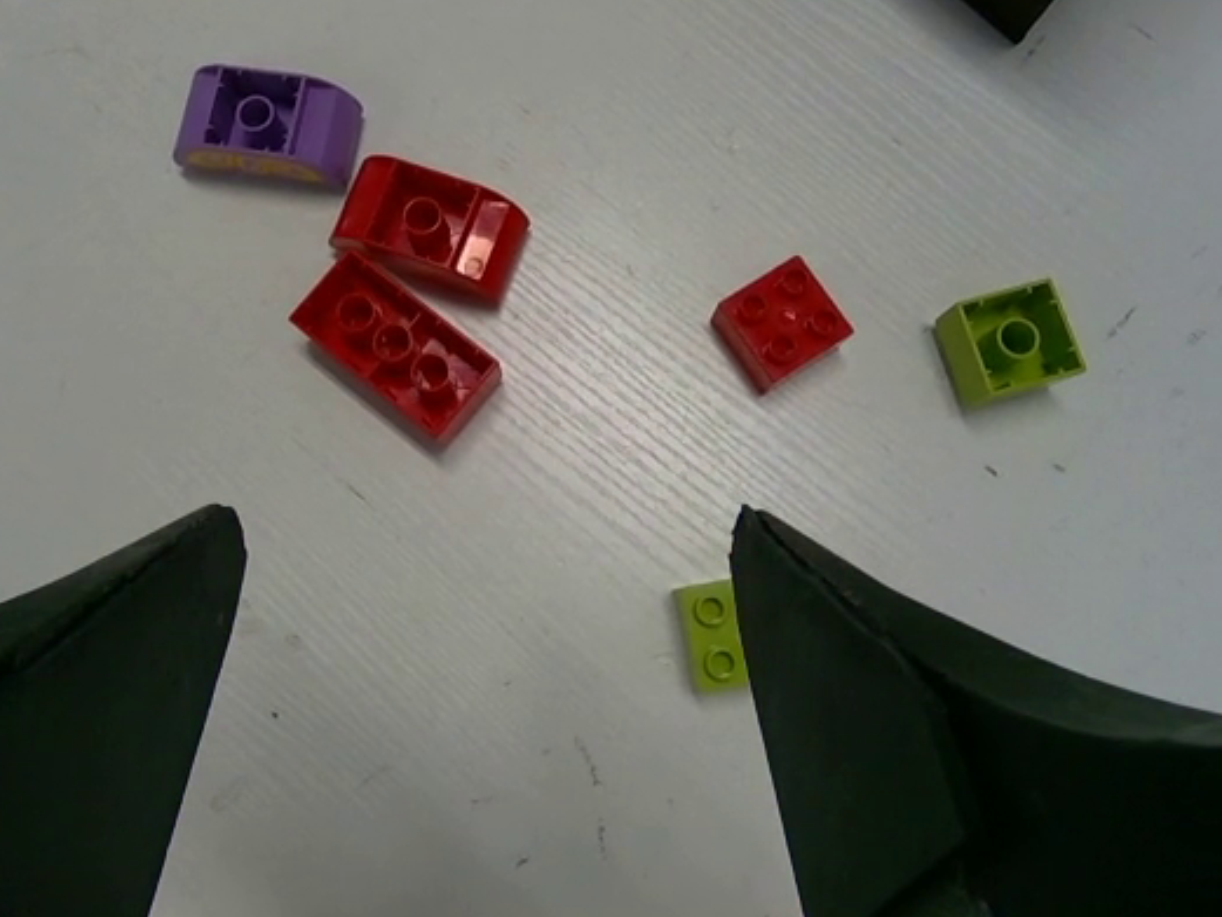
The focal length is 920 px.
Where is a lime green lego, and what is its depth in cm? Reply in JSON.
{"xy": [1005, 343], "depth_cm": 29.9}
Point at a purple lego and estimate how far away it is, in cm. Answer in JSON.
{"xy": [266, 123], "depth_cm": 32.6}
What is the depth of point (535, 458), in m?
0.31
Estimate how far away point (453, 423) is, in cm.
29.4
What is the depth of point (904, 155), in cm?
32.2
